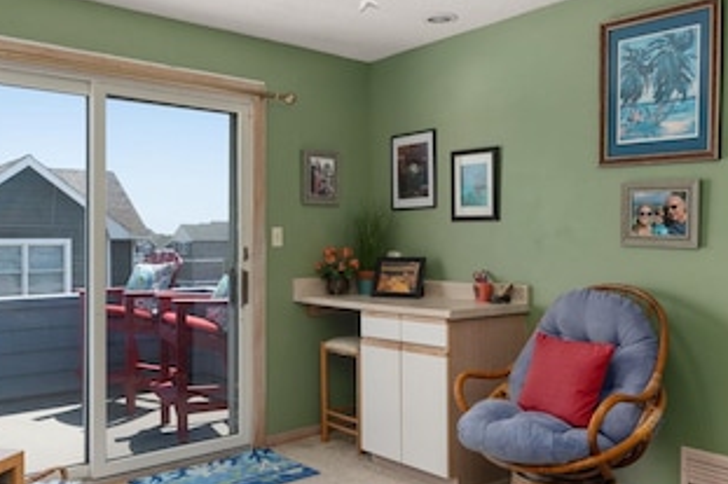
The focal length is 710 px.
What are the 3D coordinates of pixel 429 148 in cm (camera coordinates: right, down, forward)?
(40, -58, 446)

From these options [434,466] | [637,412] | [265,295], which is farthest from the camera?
[265,295]

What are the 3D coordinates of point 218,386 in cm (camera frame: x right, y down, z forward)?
(-87, 86, 418)

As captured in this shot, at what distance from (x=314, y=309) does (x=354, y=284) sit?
1.07 feet

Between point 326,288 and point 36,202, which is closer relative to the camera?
point 36,202

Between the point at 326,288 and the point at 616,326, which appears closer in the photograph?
the point at 616,326

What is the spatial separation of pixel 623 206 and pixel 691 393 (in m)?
0.90

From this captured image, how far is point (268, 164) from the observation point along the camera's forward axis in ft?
14.1

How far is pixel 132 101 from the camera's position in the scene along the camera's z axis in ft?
12.4

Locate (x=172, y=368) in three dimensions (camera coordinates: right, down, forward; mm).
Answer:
(-1102, 720, 3991)

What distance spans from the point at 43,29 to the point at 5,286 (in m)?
1.26

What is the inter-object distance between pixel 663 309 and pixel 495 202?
1.11 metres

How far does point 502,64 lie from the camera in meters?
4.04

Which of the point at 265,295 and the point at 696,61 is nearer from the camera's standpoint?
the point at 696,61

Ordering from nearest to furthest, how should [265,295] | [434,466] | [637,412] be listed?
[637,412] → [434,466] → [265,295]

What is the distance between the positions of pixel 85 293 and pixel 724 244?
9.89ft

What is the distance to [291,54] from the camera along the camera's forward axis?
4.43m

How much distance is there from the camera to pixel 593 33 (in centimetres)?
359

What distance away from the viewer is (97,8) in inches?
140

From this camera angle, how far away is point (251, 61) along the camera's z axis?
4214 mm

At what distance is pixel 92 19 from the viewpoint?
3538 mm

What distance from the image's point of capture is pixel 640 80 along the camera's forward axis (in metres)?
3.40

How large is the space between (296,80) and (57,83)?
150cm
